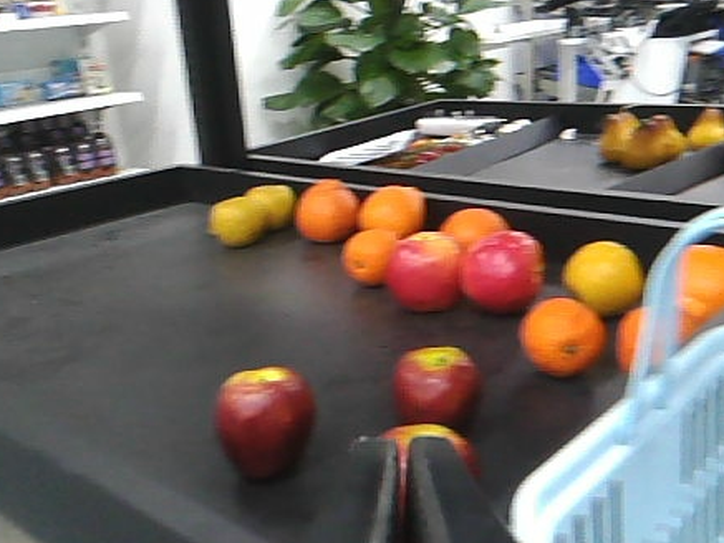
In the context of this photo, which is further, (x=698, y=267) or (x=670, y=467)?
(x=698, y=267)

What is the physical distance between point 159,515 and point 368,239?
591 mm

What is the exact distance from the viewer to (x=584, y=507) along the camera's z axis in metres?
0.353

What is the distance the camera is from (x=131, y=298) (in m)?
1.079

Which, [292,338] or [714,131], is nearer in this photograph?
[292,338]

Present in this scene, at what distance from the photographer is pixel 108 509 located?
51.9 centimetres

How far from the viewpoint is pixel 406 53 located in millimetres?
2837

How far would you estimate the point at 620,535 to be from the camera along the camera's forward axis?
1.259ft

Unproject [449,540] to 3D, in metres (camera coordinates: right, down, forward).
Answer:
(0.009, 0.029, 0.086)

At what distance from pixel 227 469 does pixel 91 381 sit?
0.256 meters

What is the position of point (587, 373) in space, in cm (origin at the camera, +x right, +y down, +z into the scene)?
(21.0, 9.5, 75.6)

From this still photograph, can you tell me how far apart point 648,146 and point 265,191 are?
68.8cm

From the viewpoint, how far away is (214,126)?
1572 millimetres

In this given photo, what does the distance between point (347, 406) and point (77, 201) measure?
0.895 meters

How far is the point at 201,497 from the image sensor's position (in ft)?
2.026

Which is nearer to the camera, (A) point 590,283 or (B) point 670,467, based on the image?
(B) point 670,467

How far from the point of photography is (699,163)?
139.4 cm

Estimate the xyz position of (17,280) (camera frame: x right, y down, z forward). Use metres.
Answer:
(-0.485, 0.014, 1.188)

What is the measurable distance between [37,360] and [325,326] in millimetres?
312

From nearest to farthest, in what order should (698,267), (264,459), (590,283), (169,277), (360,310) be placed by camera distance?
(264,459)
(698,267)
(590,283)
(360,310)
(169,277)

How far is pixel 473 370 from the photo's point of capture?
2.095 feet

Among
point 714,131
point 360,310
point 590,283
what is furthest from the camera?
point 714,131

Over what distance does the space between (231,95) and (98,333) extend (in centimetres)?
71.5
